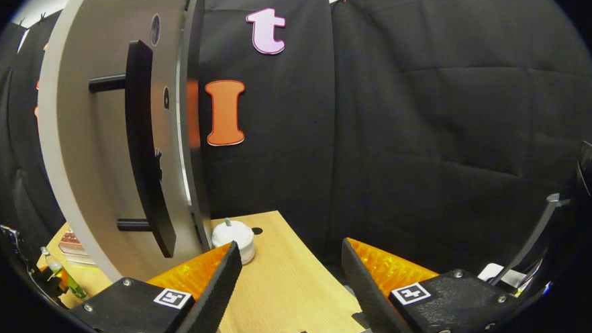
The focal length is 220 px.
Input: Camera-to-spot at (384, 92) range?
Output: Around 869 mm.
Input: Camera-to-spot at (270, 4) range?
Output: Around 838 mm.
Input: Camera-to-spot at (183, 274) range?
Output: Around 92 mm.
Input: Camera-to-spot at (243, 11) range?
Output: Around 796 mm.
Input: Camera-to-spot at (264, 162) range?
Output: Around 1087 mm.
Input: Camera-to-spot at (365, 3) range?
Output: Around 798 mm.
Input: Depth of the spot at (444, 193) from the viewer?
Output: Around 672 mm.
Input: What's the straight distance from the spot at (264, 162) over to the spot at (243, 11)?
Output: Around 919 mm.
